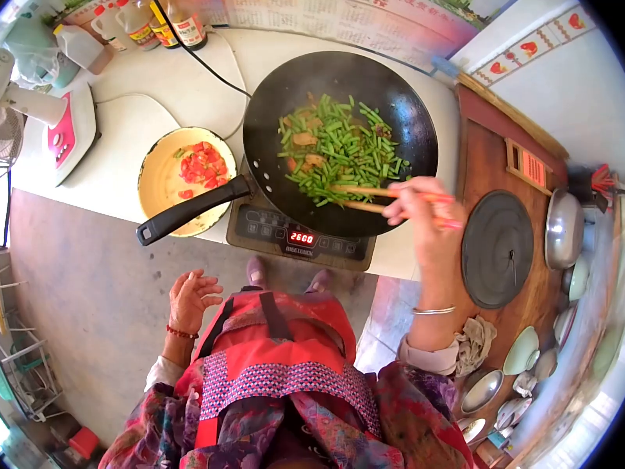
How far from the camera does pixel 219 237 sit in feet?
1.50

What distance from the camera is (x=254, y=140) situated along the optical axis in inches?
13.38

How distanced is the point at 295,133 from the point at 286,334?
0.34m

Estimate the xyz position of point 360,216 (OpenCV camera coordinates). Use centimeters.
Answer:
(9.0, -3.4, 44.2)

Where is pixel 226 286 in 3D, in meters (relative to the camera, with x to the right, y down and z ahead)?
(-0.425, 0.258, 1.123)

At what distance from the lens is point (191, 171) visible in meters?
0.44

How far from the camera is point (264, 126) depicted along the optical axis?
35.9 cm

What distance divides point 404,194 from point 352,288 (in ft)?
3.47

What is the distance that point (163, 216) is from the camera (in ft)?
0.91

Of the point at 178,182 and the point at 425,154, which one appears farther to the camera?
the point at 178,182

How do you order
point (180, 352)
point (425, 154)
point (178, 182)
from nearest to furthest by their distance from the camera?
point (180, 352) < point (425, 154) < point (178, 182)

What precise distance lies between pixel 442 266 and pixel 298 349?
0.603 feet

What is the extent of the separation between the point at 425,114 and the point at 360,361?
44.60 inches

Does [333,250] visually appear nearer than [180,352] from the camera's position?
No

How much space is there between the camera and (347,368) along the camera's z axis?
0.917 feet

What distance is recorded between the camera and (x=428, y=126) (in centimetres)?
35.9

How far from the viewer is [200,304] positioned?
40.8 centimetres

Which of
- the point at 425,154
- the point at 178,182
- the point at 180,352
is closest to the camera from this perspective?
the point at 180,352

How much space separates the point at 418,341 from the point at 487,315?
37.7 cm

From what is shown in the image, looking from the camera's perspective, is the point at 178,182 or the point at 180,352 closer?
the point at 180,352

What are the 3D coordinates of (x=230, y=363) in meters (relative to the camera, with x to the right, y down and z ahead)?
(-0.097, 0.158, 0.249)

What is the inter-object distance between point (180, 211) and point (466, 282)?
0.58 m

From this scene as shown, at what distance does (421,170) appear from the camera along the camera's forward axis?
1.275 feet
